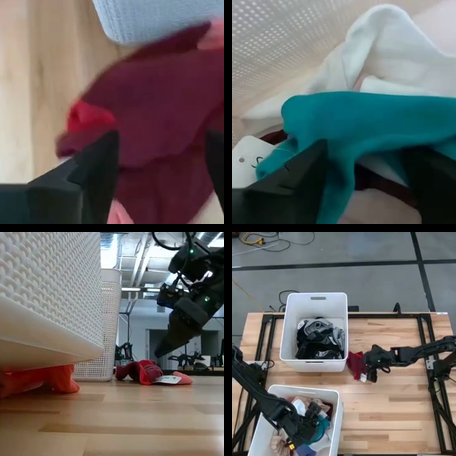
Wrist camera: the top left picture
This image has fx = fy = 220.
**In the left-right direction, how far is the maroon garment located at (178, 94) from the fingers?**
13 millimeters to the right

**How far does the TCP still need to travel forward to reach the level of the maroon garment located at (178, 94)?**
about 36 millimeters

